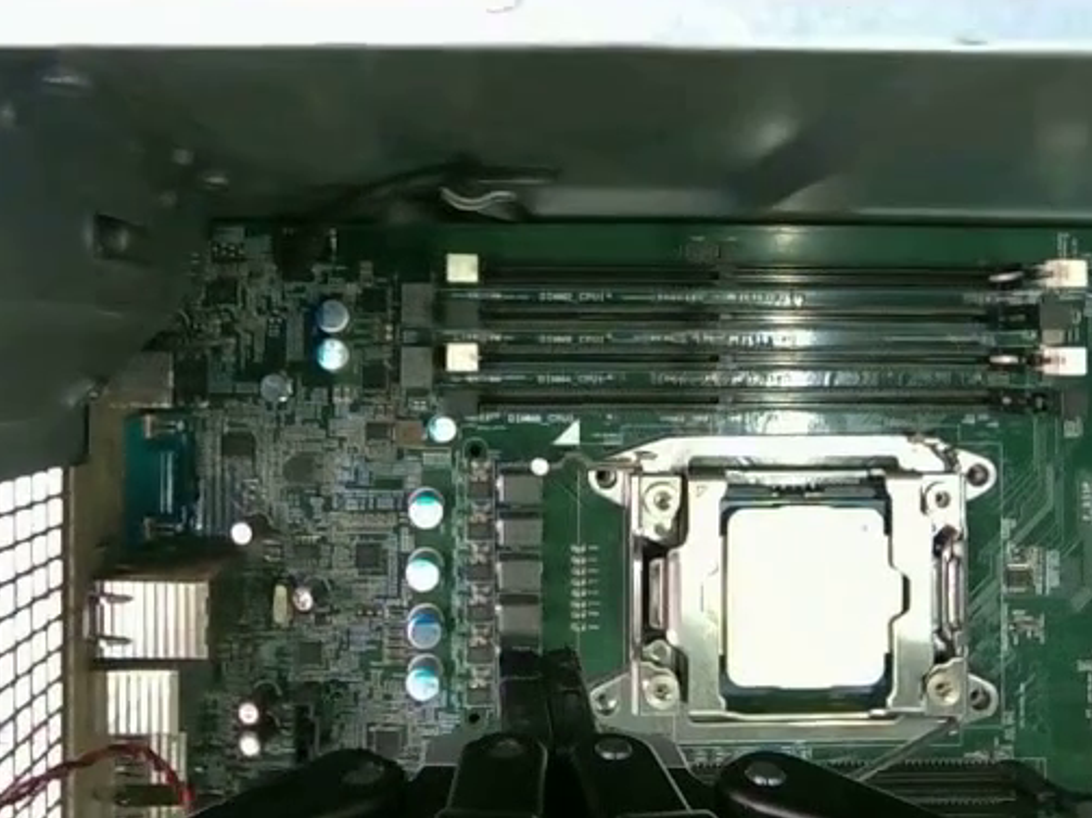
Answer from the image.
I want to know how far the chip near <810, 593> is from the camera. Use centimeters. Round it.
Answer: 20 cm
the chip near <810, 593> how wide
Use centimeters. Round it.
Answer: 4 cm
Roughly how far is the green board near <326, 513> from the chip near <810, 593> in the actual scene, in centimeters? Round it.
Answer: 12 cm
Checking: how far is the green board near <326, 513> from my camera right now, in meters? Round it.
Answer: 0.21 m
